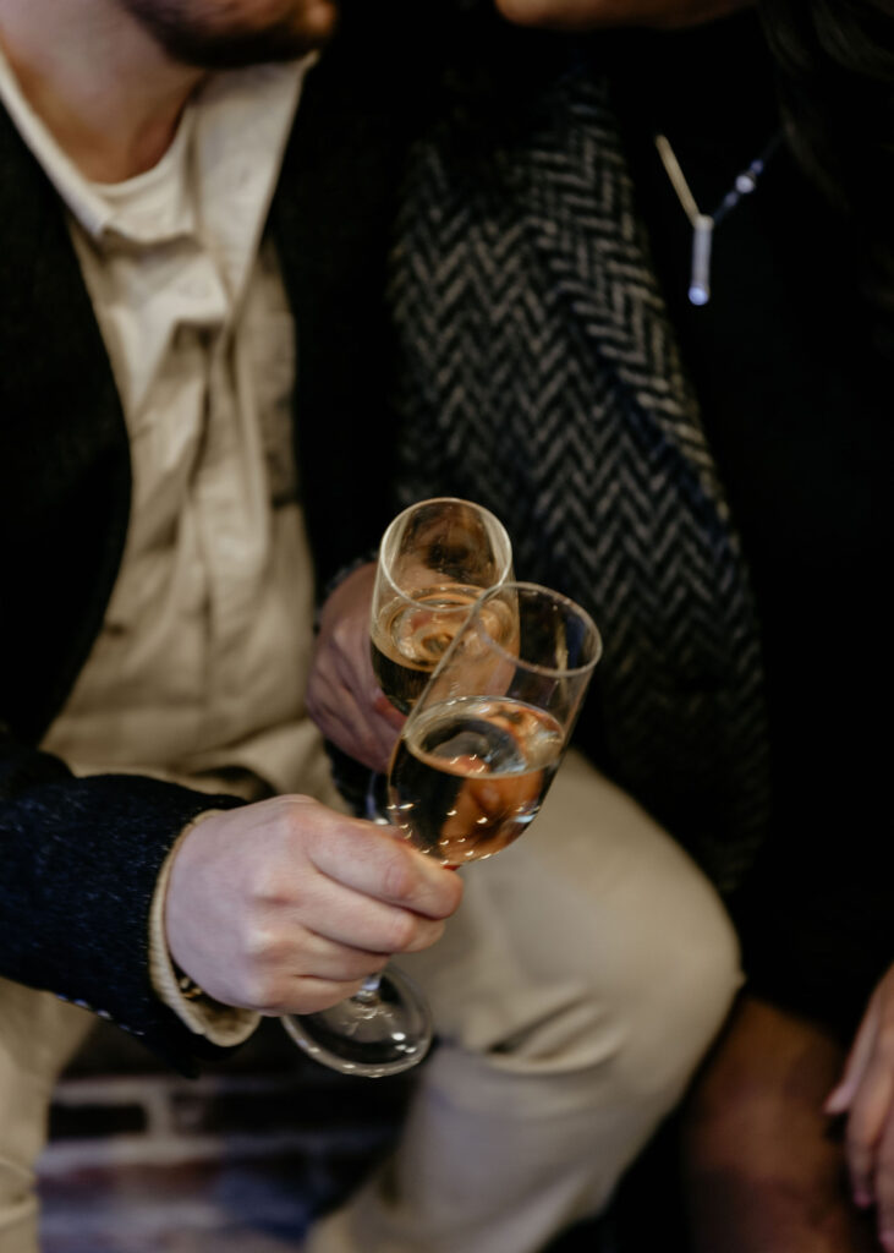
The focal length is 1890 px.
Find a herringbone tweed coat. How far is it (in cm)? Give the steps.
Position in the image: (583, 448)
Endpoints: (477, 141), (740, 874)
Span in pixels = √((740 − 477)² + (874 − 141)²) = 779 px
Actual span ≈ 36.8 cm
Depth = focal length × actual span ÷ span in pixels = 1890 × 36.8 ÷ 779 = 89.3 cm
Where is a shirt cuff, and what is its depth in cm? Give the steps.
Position in the image: (179, 985)
Endpoints: (169, 852), (212, 1043)
Span in pixels = √((212 − 169)² + (1043 − 852)²) = 196 px
Actual span ≈ 7.5 cm
Depth = focal length × actual span ÷ span in pixels = 1890 × 7.5 ÷ 196 = 72.3 cm
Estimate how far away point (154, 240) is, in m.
0.832
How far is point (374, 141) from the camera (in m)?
0.901
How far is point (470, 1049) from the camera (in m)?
0.887
